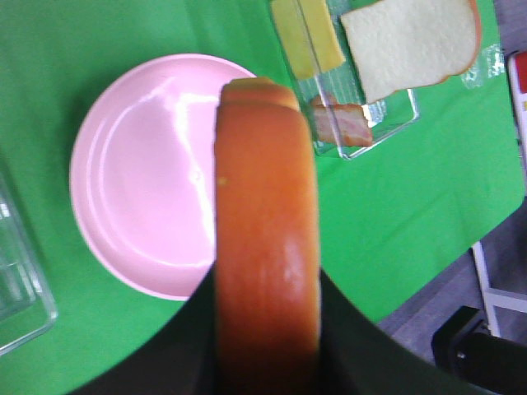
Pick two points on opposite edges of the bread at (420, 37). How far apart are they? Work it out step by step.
Physical size ≈ 13.2 cm
Endpoints: (353, 57), (479, 20)
Apparent size = √((479 − 353)² + (57 − 20)²) = 131 px
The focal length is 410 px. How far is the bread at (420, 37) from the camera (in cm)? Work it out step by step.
Depth = focal length × physical size / apparent size = 410 × 13.2 / 131 = 41.3 cm
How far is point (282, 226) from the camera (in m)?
0.07
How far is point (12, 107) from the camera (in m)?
0.30
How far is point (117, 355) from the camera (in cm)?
33.3
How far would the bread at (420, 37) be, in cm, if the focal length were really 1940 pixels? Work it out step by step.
Depth = focal length × physical size / apparent size = 1940 × 13.2 / 131 = 195.5 cm
